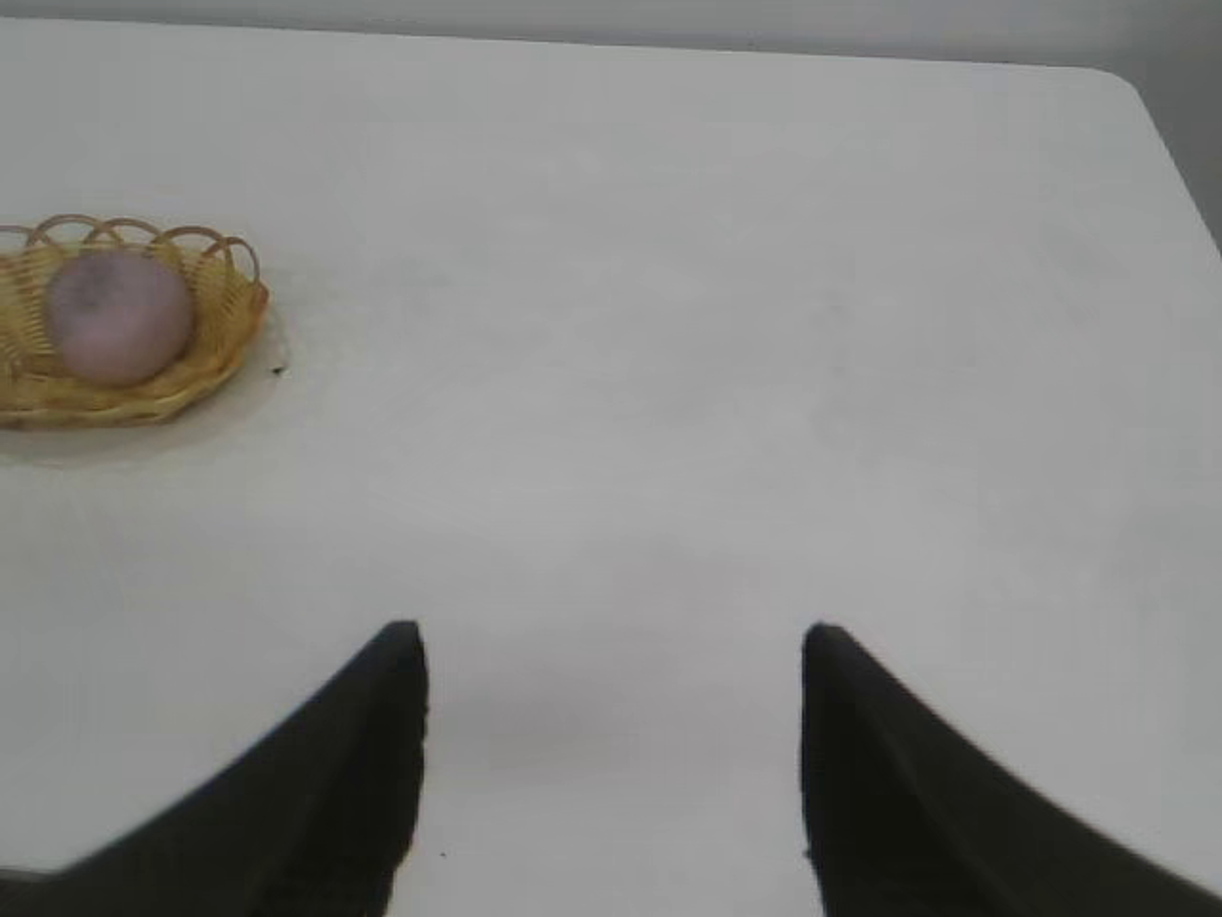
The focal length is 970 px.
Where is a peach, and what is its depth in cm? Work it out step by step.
Location: (121, 316)
Opposite edges: (120, 249), (120, 384)
Apparent span = 384 - 249 = 135 px
True span ≈ 6.5 cm
Depth = focal length · true span / apparent span = 970 · 6.5 / 135 = 46.7 cm
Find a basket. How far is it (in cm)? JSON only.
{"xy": [226, 316], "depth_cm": 47.0}
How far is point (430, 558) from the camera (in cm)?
40.7
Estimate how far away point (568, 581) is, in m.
0.398
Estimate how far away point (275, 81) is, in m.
0.657
